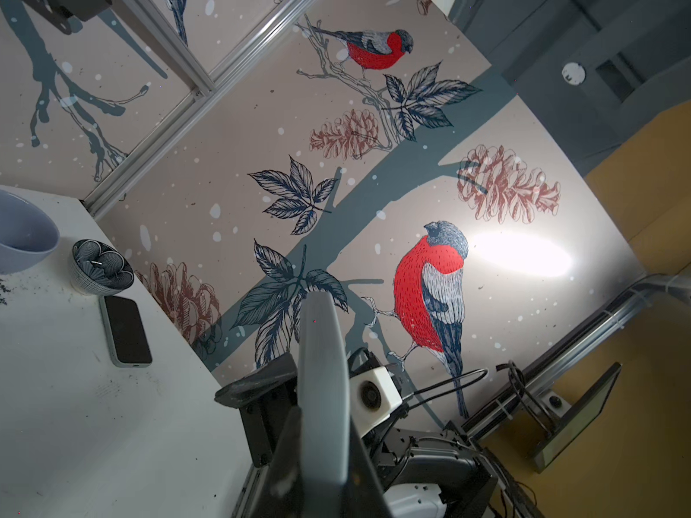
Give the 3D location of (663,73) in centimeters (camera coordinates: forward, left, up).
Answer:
(149.4, -146.8, 81.2)

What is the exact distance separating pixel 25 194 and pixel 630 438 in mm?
1476

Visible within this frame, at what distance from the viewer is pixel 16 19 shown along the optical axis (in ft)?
1.176

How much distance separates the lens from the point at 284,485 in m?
0.063

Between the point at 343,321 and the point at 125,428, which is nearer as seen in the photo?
the point at 125,428

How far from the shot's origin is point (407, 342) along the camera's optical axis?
73.4cm

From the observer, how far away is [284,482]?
0.064 meters

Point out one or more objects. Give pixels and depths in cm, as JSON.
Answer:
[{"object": "cased phone", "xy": [319, 381], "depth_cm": 7.3}]

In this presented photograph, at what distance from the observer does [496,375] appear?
2.476ft

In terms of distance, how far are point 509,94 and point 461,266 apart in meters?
0.378

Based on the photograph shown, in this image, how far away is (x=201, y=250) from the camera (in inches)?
28.27

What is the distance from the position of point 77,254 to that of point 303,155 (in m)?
0.499

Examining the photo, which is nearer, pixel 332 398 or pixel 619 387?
pixel 332 398

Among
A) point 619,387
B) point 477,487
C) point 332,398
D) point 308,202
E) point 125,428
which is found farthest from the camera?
point 619,387

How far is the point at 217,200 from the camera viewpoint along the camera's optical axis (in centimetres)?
71.2

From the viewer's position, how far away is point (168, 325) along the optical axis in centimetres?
64.1

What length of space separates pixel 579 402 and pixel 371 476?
2.254 feet

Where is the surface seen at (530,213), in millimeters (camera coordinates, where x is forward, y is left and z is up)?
(717, -421, 100)
